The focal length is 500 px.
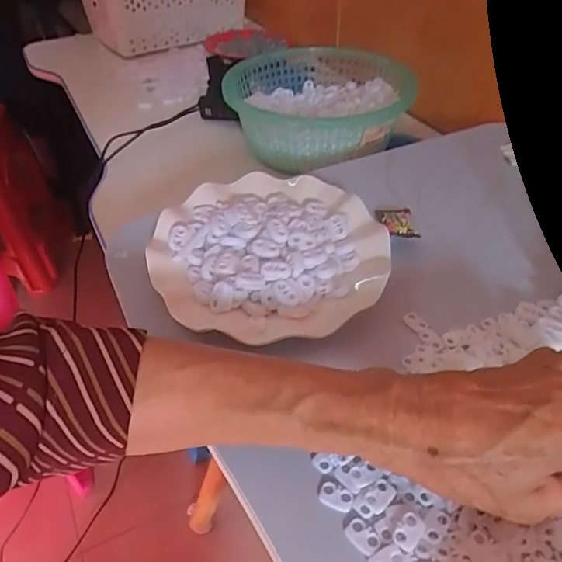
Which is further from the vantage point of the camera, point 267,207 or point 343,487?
point 267,207

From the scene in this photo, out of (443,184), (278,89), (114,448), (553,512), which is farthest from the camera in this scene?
(278,89)

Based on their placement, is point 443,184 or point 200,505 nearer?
point 443,184

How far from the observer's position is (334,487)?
27.7 centimetres

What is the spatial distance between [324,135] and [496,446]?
1.354 ft

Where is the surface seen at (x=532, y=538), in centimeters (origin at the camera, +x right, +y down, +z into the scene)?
(12.8, 13.1, 25.6)

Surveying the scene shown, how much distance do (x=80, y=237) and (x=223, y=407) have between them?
1486 millimetres

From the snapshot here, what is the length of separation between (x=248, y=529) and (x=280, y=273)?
74.0cm

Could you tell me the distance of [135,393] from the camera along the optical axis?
25.0 cm

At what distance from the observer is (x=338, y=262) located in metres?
0.377

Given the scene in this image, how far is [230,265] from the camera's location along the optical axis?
1.203ft

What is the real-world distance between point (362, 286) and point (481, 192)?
7.83 inches

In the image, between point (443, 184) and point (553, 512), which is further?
point (443, 184)

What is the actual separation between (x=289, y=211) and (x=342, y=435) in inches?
8.40

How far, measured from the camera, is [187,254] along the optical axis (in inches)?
14.95

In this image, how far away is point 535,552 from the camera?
253 mm

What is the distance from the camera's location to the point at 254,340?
1.070 ft

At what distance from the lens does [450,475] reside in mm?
225

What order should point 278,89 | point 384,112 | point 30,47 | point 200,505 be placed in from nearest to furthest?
point 384,112 → point 278,89 → point 200,505 → point 30,47

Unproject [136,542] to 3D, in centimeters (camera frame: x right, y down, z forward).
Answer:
(-26.8, 48.4, 93.1)

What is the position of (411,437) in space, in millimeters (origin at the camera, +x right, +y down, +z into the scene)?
(58, 70, 226)

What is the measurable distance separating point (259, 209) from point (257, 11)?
0.770m

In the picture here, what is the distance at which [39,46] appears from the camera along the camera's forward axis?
99.4 cm
